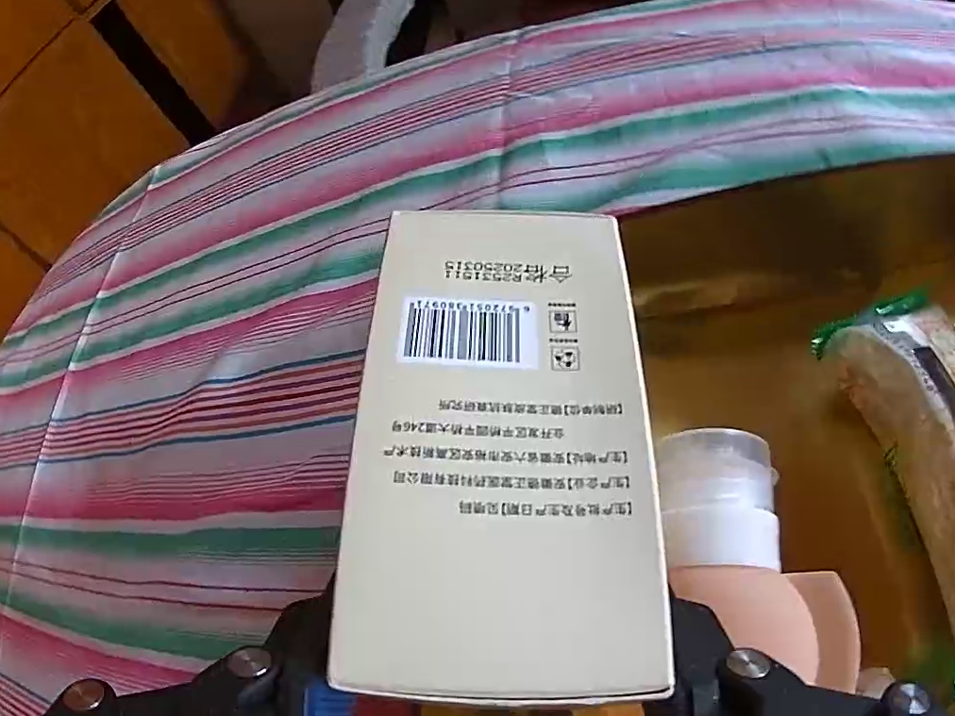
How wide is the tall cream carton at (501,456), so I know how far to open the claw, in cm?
Approximately 5.1 cm.
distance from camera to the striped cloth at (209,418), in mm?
Approximately 255 mm.
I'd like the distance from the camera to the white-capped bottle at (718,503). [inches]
Approximately 4.9 in.
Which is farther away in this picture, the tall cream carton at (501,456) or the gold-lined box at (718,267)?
The gold-lined box.
